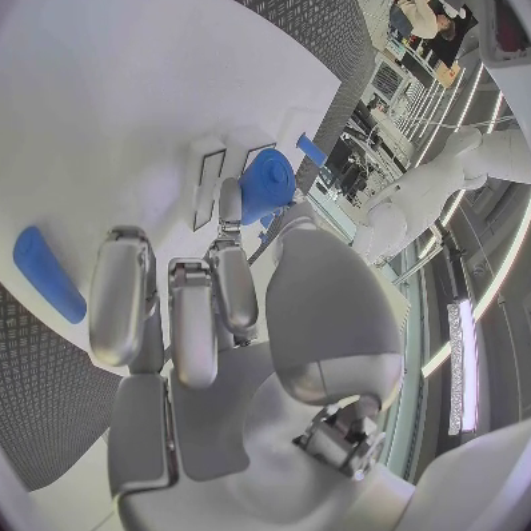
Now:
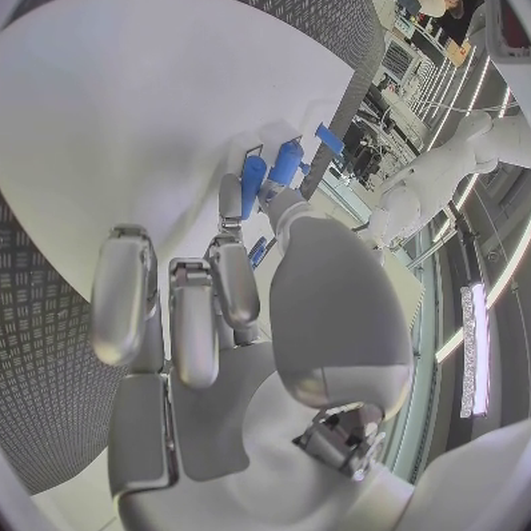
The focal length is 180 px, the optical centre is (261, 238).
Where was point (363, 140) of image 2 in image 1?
[351, 157]
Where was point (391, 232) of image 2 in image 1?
[376, 250]
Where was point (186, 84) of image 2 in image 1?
[131, 75]
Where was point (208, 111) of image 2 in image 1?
[160, 107]
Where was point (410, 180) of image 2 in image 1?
[396, 197]
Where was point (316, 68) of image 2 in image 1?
[297, 72]
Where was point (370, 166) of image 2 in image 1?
[357, 183]
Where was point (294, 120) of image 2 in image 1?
[273, 127]
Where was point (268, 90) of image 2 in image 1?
[237, 88]
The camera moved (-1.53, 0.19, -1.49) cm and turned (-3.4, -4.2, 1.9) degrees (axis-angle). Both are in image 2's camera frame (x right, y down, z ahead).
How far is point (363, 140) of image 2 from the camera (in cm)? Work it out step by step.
In image 1: (351, 157)
Lens distortion: too large to triangulate
Estimated depth ≈ 137.7 cm
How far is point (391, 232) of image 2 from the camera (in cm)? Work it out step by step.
In image 1: (376, 250)
Lens distortion: too large to triangulate
Estimated depth ≈ 30.2 cm
